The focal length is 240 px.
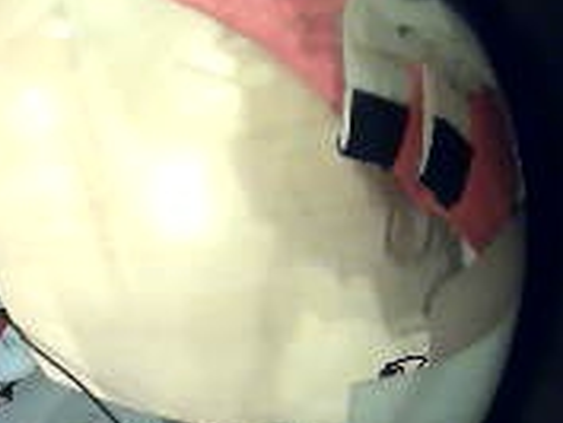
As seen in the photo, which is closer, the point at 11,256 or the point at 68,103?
the point at 68,103

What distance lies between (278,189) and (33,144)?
5.97 inches

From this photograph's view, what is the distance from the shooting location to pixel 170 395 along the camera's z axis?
17.5cm

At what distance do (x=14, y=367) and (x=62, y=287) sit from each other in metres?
0.92

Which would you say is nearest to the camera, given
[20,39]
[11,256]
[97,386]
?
[20,39]

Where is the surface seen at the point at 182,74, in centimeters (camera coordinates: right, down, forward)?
(-3.6, -6.4, 10.0)

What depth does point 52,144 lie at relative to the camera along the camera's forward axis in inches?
3.75

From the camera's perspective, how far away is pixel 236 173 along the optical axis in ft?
0.38

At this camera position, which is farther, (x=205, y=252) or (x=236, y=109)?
(x=205, y=252)

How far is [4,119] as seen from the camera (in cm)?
8.1

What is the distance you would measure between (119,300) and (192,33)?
17.1cm

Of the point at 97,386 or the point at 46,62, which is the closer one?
the point at 46,62

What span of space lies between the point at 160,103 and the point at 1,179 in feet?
0.49

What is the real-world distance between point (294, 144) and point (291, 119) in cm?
1.1

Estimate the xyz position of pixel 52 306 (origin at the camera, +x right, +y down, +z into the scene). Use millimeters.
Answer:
(-190, 93, 135)

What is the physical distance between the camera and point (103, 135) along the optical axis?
0.10m

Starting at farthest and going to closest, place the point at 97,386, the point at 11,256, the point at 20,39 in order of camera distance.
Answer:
the point at 97,386, the point at 11,256, the point at 20,39

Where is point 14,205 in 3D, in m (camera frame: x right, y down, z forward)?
(-0.191, -0.011, 0.101)

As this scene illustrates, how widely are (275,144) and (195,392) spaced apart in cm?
19.6

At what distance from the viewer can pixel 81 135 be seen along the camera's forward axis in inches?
3.85

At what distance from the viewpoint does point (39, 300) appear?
13.2 centimetres

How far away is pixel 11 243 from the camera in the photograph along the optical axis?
0.11m

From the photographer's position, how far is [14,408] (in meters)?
0.60
